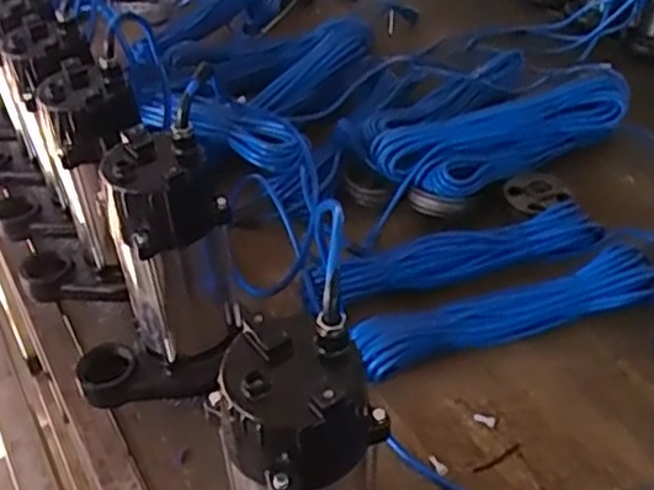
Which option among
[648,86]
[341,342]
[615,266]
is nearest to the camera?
[341,342]

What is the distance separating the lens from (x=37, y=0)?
0.931 m

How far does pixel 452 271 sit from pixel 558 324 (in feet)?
0.422

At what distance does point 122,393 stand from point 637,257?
56.0 centimetres

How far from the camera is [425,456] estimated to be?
0.717m

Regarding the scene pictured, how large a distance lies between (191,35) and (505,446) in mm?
933

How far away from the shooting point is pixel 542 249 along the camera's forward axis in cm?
89.5

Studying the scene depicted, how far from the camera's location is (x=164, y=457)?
73.1 cm

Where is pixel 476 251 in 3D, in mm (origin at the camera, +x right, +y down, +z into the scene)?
(172, 8, 884)

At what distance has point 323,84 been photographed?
1145 millimetres

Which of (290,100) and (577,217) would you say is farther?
(290,100)

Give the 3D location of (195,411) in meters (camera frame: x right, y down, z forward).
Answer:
(-0.132, 0.167, 0.763)

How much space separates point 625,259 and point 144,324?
51.7 cm

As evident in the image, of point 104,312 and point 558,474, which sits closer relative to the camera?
point 558,474

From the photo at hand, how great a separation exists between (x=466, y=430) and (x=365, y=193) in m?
0.385

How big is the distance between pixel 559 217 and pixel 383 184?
0.242m

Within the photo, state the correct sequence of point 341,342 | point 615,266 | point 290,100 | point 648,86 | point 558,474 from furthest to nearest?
point 648,86
point 290,100
point 615,266
point 558,474
point 341,342

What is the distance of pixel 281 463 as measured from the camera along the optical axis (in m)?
0.452

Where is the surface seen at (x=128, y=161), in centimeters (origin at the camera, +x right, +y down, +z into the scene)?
(-16.3, -6.8, 62.7)

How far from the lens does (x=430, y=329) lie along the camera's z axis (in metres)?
0.785

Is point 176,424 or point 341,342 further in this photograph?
point 176,424

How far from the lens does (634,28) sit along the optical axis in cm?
130.3

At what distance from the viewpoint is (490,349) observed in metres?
0.809
